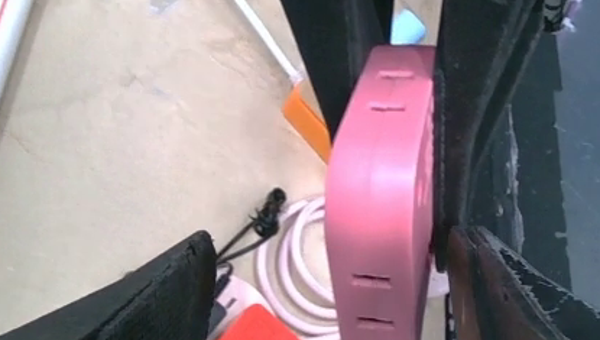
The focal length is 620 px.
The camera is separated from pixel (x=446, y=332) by 46.3 cm.
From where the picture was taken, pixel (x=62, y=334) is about 9.1 cm away.
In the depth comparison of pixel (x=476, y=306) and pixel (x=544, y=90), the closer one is pixel (x=476, y=306).
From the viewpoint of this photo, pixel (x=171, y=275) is 11.7 cm away.
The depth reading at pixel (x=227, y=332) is 33.9 cm.
